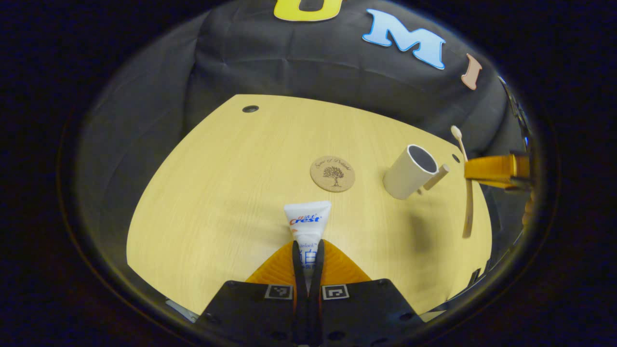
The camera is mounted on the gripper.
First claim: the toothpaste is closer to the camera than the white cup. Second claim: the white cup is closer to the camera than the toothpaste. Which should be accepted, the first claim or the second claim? the first claim
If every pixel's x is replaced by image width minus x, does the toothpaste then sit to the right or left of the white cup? right
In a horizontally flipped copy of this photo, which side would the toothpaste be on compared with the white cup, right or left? right
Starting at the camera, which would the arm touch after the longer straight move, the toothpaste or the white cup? the white cup
